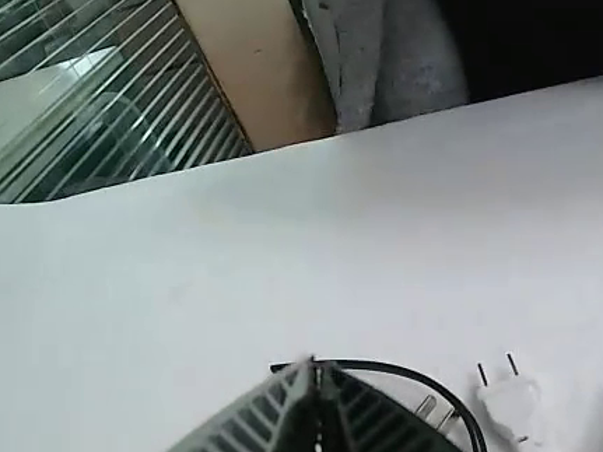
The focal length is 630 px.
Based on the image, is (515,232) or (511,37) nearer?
(515,232)

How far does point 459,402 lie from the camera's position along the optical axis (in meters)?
0.22

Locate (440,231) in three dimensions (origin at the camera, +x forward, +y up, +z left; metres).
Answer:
(0.292, -0.003, -0.065)

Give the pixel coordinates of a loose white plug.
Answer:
[515, 403]

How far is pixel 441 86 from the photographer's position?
380 mm

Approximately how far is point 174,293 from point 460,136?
171 millimetres

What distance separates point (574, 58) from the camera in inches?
14.88

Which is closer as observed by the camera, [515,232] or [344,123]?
[515,232]

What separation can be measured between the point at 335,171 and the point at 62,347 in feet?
0.54

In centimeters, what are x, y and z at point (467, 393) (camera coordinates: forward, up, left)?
(23.1, -6.2, -6.2)

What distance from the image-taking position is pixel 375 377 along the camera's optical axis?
0.818ft

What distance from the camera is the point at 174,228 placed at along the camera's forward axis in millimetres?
355

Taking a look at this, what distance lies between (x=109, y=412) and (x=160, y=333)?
4.1 cm

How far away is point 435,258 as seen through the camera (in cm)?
28.0

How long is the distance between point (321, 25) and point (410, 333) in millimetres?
180

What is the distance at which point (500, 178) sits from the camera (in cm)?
30.6

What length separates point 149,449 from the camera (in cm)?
25.3
